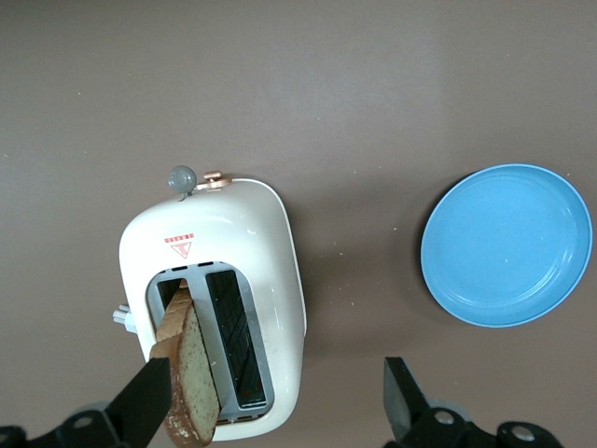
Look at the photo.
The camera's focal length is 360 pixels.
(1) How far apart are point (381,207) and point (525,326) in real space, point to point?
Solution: 24.9 cm
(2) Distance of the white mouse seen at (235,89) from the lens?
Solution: This image doesn't seem to have a white mouse in it.
